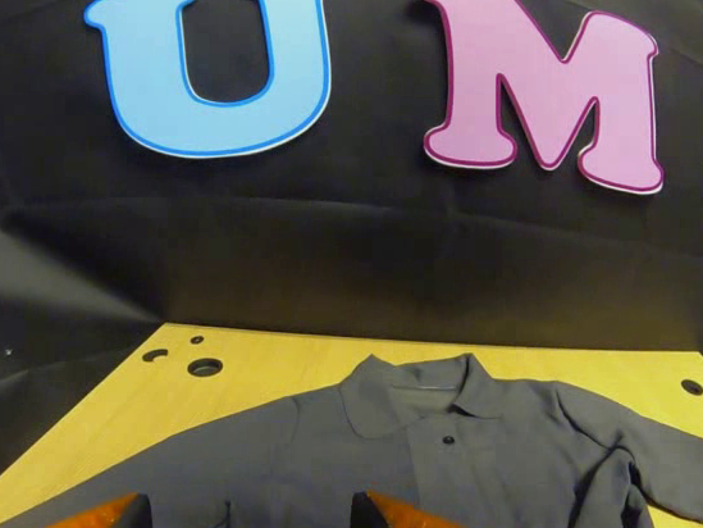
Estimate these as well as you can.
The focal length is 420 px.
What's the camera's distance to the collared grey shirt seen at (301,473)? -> The collared grey shirt seen at (301,473) sits about 14 in away.
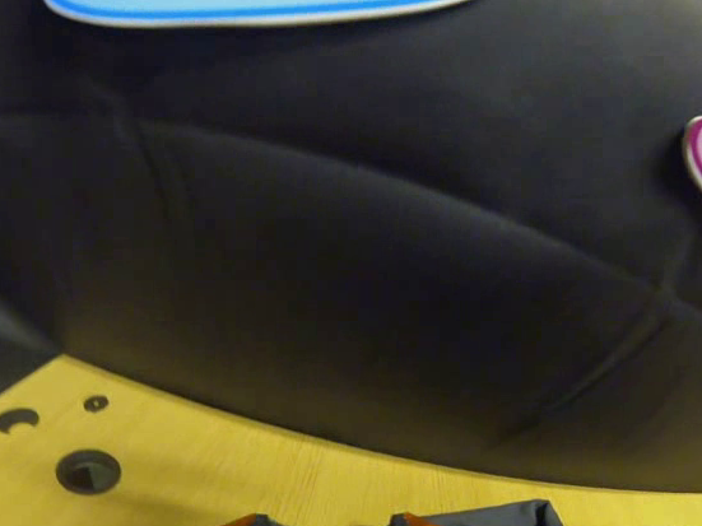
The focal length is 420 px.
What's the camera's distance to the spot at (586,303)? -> The spot at (586,303) sits about 8 in away.
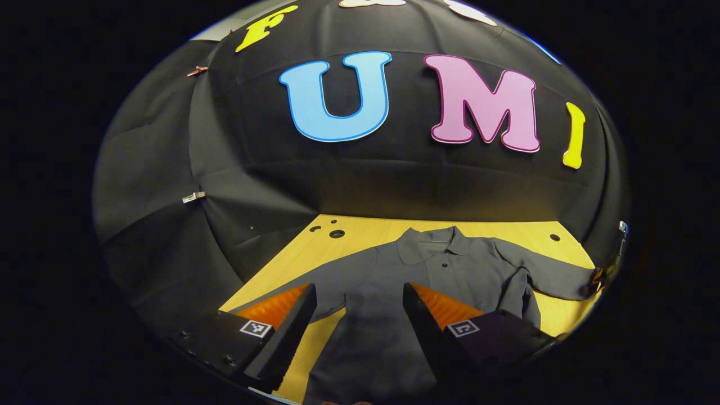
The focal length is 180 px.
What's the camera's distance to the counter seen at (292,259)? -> The counter seen at (292,259) sits about 19 in away.
